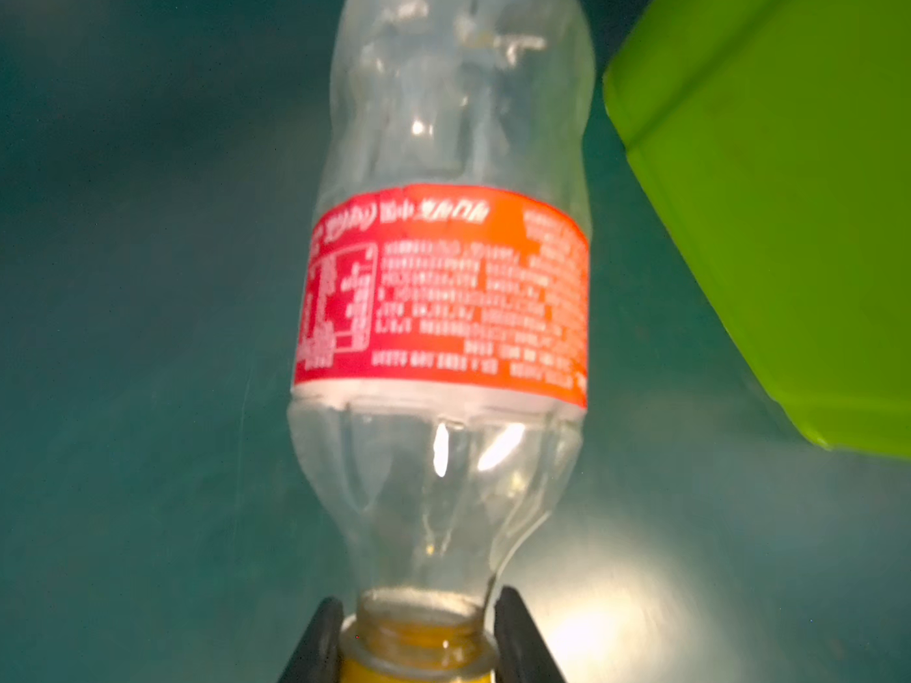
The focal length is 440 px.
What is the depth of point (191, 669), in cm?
18.6
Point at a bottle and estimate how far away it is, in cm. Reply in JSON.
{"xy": [449, 217], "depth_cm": 8.3}
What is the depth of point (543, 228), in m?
0.09
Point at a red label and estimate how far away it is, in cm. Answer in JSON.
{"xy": [449, 274], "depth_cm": 8.0}
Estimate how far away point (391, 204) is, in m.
0.09
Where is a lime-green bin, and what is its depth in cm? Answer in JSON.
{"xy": [827, 76], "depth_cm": 14.0}
